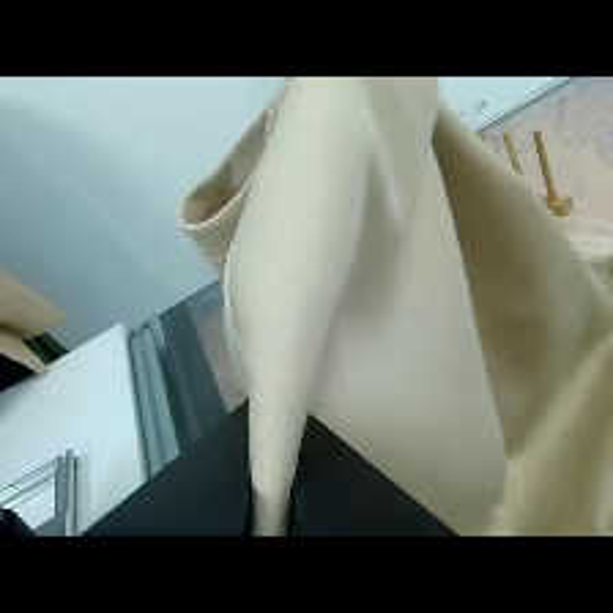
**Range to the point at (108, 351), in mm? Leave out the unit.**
1043

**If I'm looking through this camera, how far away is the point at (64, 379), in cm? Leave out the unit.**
103.4

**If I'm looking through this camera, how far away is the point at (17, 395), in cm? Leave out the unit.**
106.9

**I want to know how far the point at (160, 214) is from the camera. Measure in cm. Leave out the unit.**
103.1

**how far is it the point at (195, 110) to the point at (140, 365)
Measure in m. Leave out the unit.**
0.399

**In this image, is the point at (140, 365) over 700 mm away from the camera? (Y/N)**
Y

